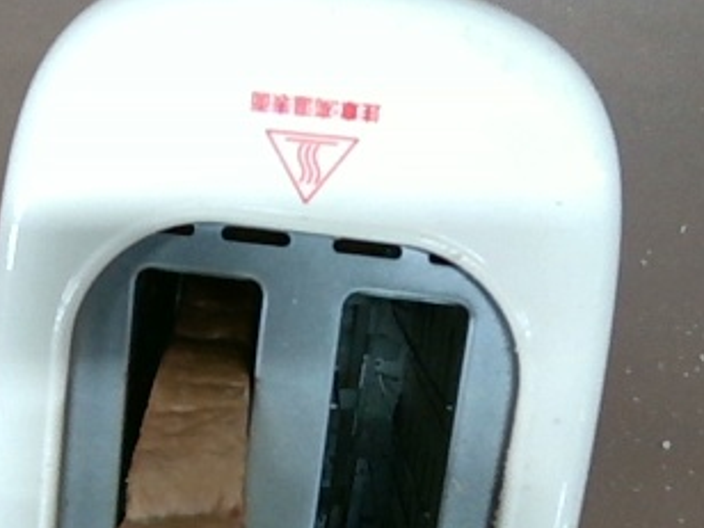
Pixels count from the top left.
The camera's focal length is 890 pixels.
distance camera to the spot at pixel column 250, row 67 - 164 millimeters
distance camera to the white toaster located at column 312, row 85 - 165 millimeters
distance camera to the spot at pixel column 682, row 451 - 354 millimeters
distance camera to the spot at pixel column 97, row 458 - 177 millimeters
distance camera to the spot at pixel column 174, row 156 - 165 millimeters
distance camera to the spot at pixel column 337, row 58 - 166 millimeters
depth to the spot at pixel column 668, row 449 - 353 millimeters
